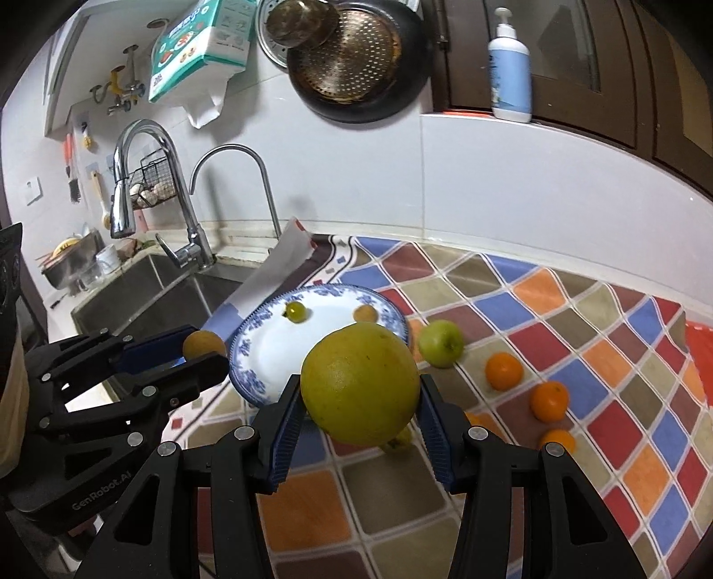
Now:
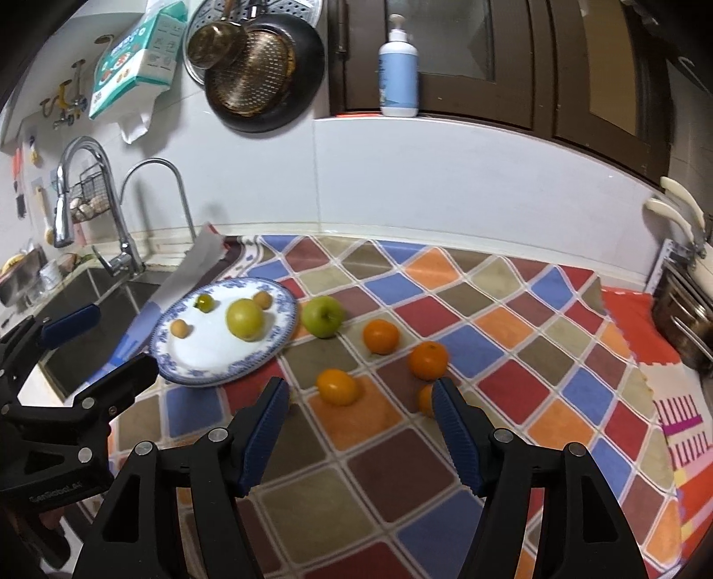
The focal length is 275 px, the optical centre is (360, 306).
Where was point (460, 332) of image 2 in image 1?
[571, 366]
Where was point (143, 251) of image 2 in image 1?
[213, 242]
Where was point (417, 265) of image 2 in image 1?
[526, 285]
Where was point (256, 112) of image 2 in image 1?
[355, 99]
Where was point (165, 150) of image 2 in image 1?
[241, 137]
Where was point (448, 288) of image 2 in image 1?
[556, 314]
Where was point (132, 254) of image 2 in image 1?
[202, 246]
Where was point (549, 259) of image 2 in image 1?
[645, 289]
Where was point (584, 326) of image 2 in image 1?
[670, 364]
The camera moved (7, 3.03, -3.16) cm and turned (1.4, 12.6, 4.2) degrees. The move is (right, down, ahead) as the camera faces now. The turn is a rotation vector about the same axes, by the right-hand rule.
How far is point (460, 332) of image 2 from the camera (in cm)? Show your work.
In image 1: (571, 366)
Lens distortion: too large to triangulate
Depth by eye: about 33.1 cm
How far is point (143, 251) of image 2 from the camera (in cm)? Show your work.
In image 1: (213, 242)
Lens distortion: too large to triangulate
Depth by eye: about 58.1 cm
